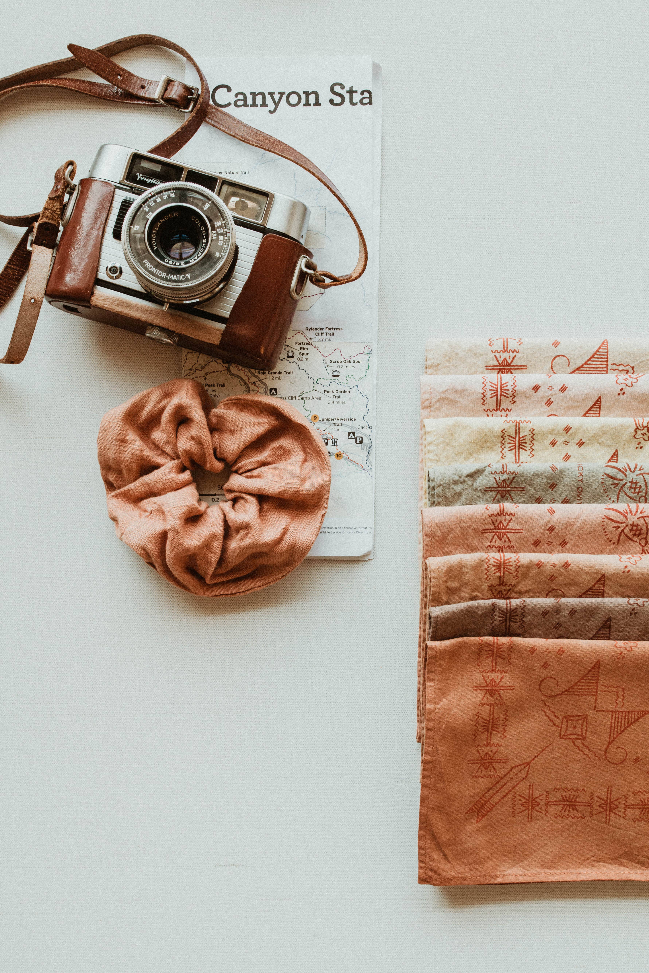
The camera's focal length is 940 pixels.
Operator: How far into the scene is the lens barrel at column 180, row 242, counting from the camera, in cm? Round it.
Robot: 47 cm
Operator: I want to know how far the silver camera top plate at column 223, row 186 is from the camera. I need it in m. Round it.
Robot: 0.48 m
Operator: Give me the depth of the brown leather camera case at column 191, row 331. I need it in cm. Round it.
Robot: 48 cm
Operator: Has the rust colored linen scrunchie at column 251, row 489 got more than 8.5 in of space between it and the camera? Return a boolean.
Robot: True
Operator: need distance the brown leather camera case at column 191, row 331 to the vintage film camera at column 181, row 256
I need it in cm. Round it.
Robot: 4 cm
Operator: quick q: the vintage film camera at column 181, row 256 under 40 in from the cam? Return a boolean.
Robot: True
